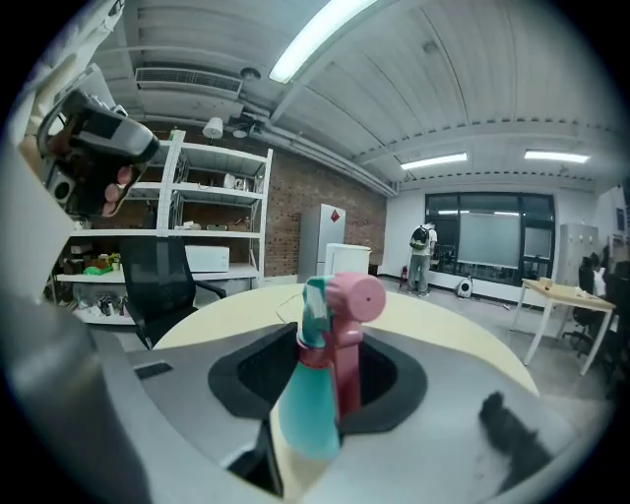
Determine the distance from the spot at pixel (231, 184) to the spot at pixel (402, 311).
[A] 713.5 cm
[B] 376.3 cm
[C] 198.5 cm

C

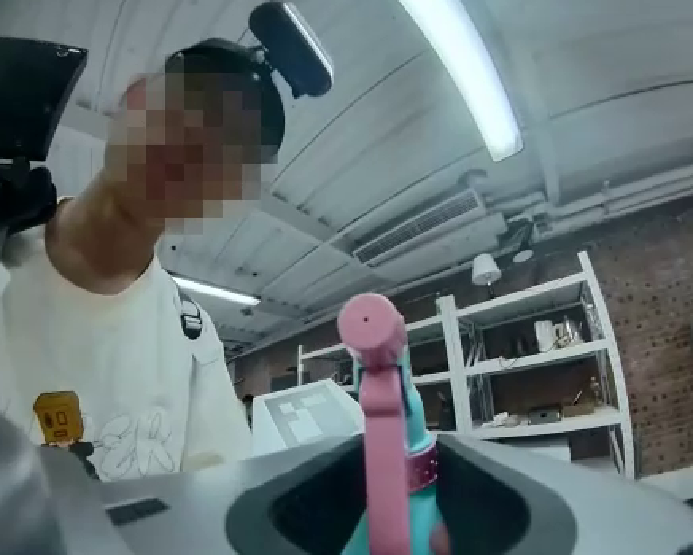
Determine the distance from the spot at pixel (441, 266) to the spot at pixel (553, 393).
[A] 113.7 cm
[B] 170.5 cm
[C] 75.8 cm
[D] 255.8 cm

B

